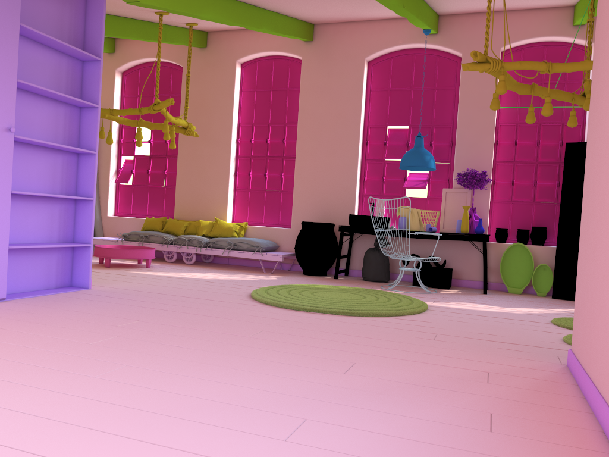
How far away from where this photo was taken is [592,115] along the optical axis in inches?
129

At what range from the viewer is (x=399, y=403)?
250 cm

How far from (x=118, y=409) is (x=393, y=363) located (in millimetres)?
1672

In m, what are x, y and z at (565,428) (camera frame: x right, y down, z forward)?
(1.14, 0.85, 2.32)

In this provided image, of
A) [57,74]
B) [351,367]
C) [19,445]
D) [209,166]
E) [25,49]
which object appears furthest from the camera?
[209,166]

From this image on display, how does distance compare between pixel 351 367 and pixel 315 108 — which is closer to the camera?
pixel 351 367

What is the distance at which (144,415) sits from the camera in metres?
2.16

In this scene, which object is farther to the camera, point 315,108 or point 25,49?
point 315,108

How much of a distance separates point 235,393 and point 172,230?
698 centimetres

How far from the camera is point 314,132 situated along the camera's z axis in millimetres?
8788

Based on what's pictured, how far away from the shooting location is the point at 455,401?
8.45ft

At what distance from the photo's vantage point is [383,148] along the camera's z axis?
8.61 meters

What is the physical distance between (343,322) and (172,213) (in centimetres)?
628

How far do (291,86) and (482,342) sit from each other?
250 inches

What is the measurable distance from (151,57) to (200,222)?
11.2 ft

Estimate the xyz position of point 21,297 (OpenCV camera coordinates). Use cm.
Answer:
(-248, 55, 462)

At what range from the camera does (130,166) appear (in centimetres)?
1037

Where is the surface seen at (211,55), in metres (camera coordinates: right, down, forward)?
(-1.67, -3.20, 9.44)

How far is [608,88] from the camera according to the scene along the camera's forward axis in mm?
2822

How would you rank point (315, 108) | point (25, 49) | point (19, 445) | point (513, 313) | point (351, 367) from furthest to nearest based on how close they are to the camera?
point (315, 108) > point (513, 313) > point (25, 49) > point (351, 367) > point (19, 445)

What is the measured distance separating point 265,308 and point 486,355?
2.09 meters

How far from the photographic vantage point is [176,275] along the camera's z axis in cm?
707
